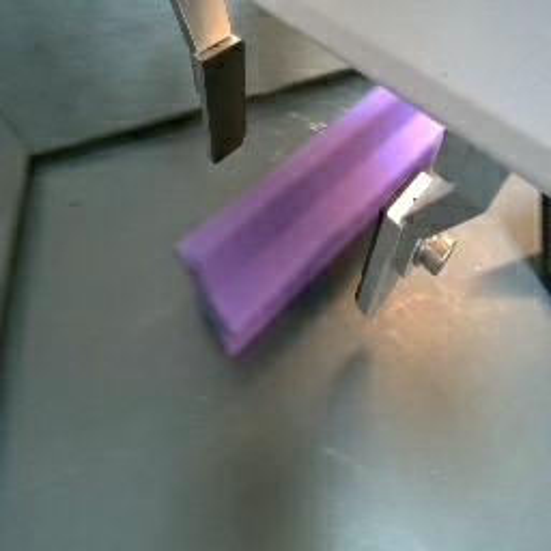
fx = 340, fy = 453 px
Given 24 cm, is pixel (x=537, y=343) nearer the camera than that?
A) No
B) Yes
B
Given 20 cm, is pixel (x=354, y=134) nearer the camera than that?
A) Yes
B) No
A
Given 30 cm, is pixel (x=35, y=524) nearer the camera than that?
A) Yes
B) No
A
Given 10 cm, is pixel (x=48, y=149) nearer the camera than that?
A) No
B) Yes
A
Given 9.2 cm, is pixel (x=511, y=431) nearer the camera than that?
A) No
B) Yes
A
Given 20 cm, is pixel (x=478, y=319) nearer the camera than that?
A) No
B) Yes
B
